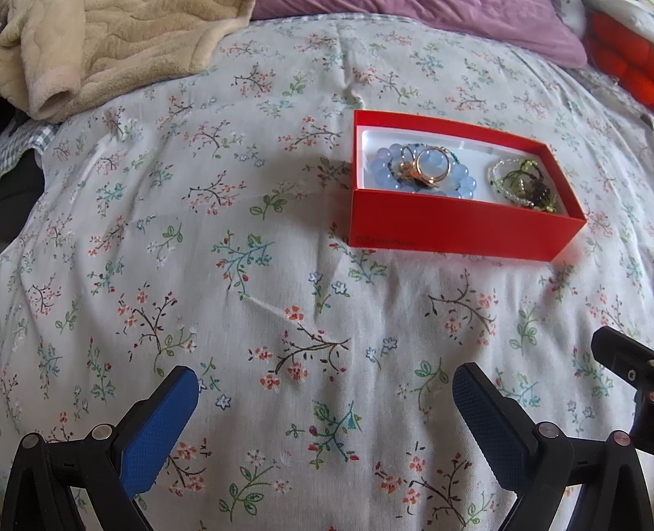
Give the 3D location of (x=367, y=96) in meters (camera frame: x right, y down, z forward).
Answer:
(0.046, -0.206, 0.300)

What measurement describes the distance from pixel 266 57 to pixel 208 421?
1.351ft

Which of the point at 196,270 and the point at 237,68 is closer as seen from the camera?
the point at 196,270

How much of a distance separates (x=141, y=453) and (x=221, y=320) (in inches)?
4.85

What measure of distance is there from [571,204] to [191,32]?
1.873 ft

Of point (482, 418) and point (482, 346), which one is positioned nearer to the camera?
point (482, 418)

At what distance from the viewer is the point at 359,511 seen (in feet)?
0.408

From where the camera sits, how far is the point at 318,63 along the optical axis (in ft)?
1.023

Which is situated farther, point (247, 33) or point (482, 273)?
point (247, 33)

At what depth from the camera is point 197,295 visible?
0.627ft

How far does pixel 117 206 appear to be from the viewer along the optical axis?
0.859 feet

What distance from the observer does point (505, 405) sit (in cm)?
7.5

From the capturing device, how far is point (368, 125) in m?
0.217

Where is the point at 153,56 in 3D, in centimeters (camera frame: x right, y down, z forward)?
(-27.9, -35.2, 32.4)

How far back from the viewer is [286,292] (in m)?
0.190

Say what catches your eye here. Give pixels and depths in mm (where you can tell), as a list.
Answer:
- beige quilted blanket [110, 49]
- red box [457, 230]: 186 mm
- pale blue bead bracelet [382, 167]

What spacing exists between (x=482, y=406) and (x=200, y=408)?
15.2 centimetres

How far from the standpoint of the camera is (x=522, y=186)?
0.624 ft
